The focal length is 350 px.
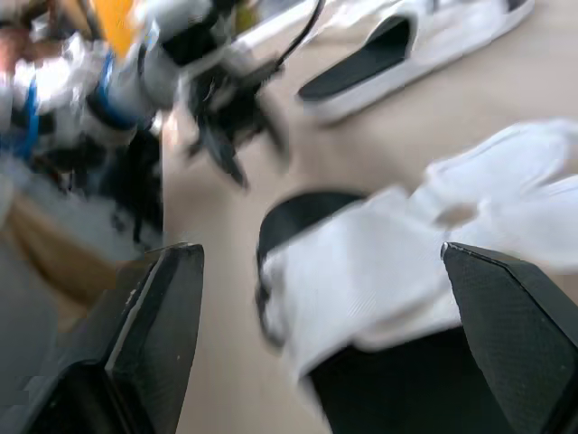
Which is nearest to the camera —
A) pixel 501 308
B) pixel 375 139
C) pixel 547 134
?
pixel 501 308

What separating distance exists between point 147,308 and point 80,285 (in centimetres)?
98.8

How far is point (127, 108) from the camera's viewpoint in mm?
344

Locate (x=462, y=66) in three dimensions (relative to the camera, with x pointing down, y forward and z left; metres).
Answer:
(-0.147, 0.344, -0.167)

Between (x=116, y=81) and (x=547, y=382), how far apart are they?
372 millimetres

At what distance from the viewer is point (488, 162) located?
207 mm

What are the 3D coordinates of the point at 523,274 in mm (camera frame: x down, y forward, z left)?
(12, 73, -48)

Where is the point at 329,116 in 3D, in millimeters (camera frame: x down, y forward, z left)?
(-102, 359, -38)

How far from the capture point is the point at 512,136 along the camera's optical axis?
20.7 centimetres

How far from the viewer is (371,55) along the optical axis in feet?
1.220

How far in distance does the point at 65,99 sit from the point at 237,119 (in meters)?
0.222

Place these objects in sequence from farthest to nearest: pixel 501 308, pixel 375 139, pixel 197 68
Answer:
pixel 375 139
pixel 197 68
pixel 501 308

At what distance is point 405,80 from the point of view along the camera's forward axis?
35.6cm

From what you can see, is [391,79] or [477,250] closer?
[477,250]

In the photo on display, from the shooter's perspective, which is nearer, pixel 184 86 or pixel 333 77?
pixel 184 86

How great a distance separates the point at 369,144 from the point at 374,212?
0.135m

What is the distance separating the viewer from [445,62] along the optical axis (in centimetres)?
35.3

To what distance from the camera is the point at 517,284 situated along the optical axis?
0.070 m

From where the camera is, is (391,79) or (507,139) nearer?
(507,139)

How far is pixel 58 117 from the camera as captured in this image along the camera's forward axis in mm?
365

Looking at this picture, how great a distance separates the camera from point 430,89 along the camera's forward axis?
338mm

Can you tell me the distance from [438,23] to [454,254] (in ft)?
1.026

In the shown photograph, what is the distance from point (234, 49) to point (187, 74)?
39mm
